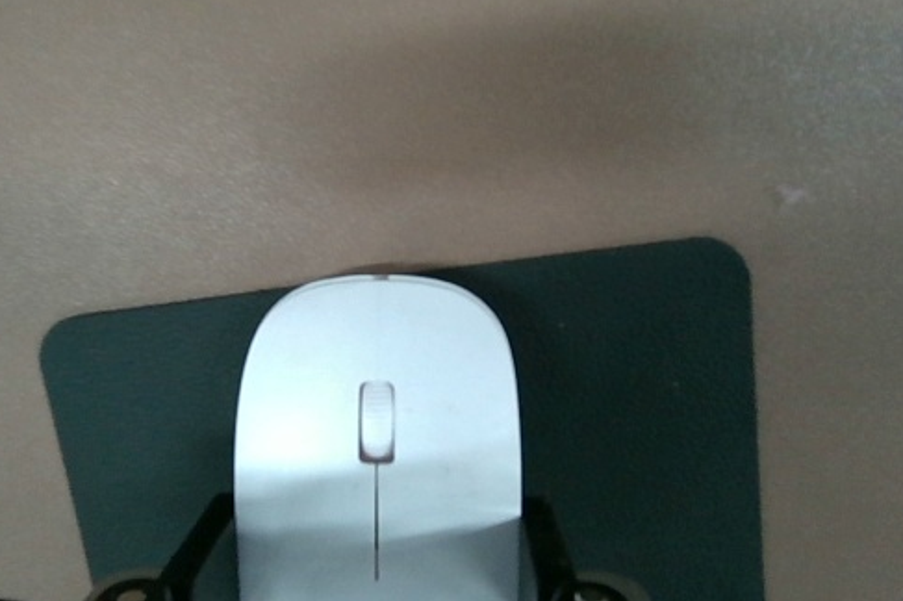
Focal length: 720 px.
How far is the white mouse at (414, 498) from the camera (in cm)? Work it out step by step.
Physical span ~ 5.9 cm
Endpoints: (236, 498), (520, 498)
Apparent span = 520 - 236 = 284 px
Depth = focal length * physical span / apparent span = 720 * 5.9 / 284 = 15.0 cm
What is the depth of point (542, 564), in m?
0.129
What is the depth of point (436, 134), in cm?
15.9
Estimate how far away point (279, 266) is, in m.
0.165
